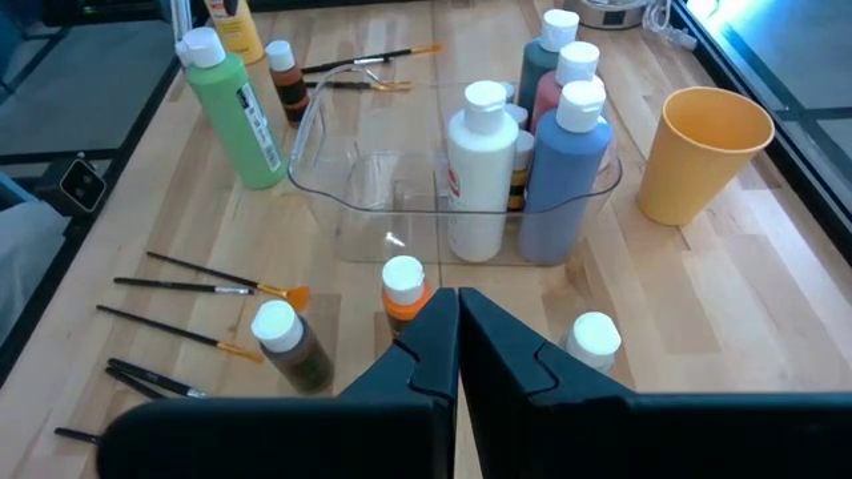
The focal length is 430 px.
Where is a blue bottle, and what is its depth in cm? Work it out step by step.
Position in the image: (573, 132)
Edge pixels: (533, 161), (592, 182)
Apparent size = sqrt((592 - 533)**2 + (182 - 161)**2) = 63 px
Physical size ~ 4.3 cm
Depth = focal length * physical size / apparent size = 430 * 4.3 / 63 = 29.3 cm
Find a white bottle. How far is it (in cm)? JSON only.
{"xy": [483, 127], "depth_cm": 28.0}
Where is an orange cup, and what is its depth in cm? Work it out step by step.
Position in the image: (716, 127)
Edge pixels: (661, 118), (726, 183)
Apparent size = sqrt((726 - 661)**2 + (183 - 118)**2) = 92 px
Physical size ~ 7.6 cm
Depth = focal length * physical size / apparent size = 430 * 7.6 / 92 = 35.5 cm
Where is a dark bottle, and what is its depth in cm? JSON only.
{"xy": [290, 346], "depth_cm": 26.7}
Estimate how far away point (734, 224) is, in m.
0.407
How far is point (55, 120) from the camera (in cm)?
192.4
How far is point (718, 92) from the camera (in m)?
0.362
